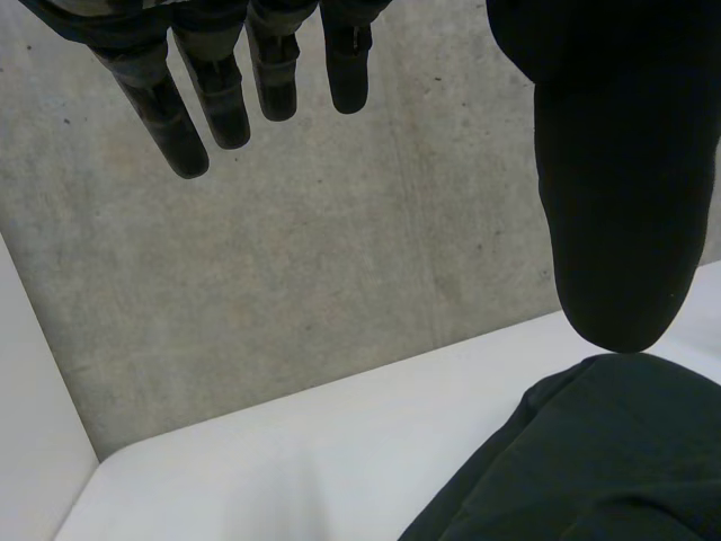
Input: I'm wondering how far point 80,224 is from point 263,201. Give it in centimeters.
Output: About 25.0 cm.
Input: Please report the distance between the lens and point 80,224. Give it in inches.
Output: About 23.8 in.
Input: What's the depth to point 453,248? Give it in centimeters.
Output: About 73.1 cm.
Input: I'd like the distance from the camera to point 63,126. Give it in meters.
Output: About 0.578 m.
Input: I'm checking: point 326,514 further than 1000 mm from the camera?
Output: No.
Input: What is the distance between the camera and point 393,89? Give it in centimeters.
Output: About 66.0 cm.
